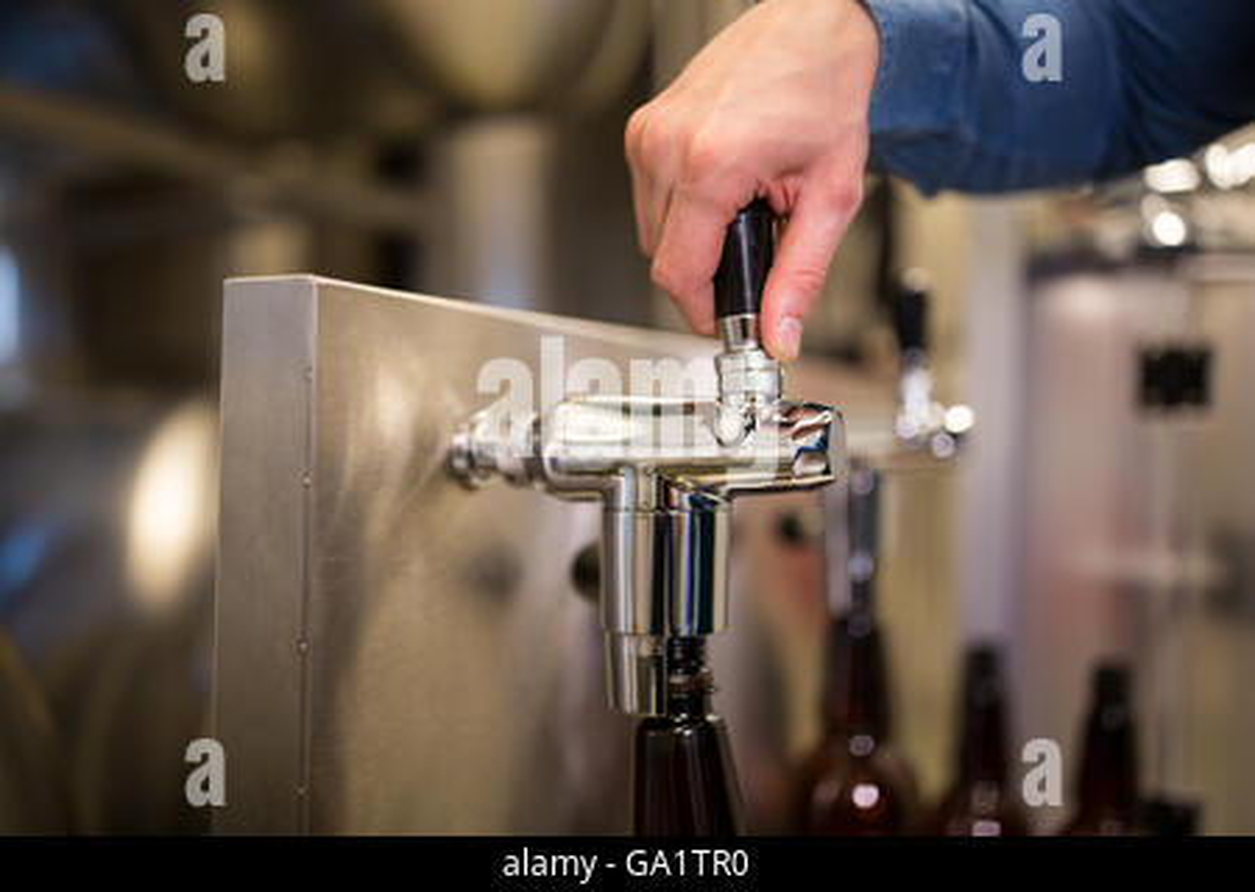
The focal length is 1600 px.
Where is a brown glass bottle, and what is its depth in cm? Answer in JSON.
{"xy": [857, 745], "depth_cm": 101.4}
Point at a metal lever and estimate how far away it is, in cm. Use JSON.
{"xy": [746, 308], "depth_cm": 64.2}
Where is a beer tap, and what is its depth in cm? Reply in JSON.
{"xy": [667, 472], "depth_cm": 63.7}
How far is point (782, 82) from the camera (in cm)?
64.0
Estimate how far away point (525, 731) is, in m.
0.794
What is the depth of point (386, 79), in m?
1.128
